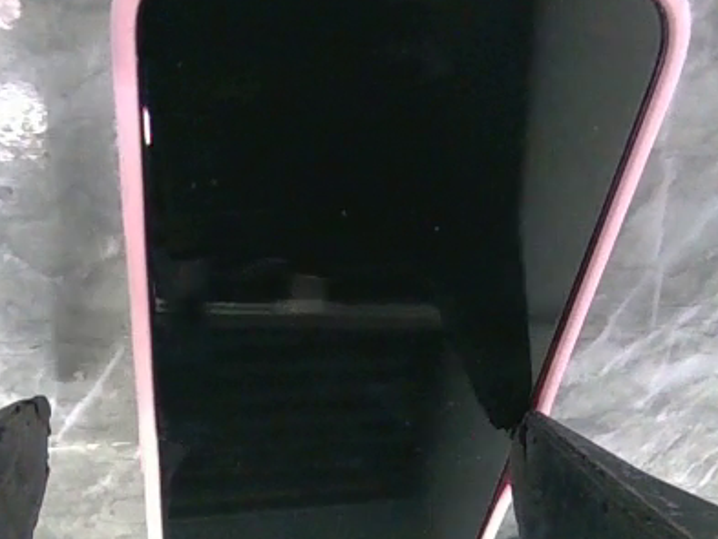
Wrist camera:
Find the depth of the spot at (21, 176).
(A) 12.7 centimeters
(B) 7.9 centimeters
A
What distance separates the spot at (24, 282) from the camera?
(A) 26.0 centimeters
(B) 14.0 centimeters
B
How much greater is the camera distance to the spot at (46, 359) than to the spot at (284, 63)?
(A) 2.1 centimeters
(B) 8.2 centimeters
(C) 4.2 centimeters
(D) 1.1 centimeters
C
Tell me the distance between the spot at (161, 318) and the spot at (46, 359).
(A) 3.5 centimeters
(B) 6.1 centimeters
A
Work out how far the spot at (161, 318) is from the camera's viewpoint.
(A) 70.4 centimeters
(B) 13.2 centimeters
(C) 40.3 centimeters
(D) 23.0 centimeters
B
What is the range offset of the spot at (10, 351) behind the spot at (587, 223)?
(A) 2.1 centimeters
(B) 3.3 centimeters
A
